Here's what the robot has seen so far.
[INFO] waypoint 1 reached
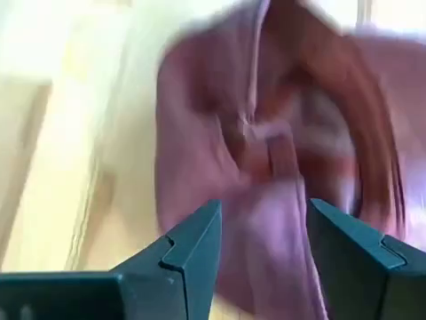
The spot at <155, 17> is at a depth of 0.221m.
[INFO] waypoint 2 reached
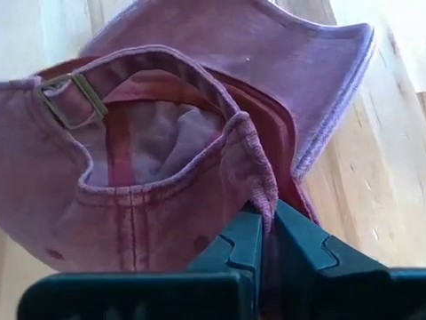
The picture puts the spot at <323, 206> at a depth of 0.189m.
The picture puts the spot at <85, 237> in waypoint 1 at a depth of 0.191m.
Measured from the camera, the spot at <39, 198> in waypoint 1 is 0.195m away.
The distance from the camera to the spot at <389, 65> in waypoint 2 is 0.210m.
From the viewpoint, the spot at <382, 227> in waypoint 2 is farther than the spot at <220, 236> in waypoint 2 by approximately 0.111m.
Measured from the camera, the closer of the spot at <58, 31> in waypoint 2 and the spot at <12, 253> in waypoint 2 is the spot at <12, 253> in waypoint 2.
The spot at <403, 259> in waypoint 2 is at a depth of 0.180m.
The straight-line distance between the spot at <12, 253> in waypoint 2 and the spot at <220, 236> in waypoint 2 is 0.171m.
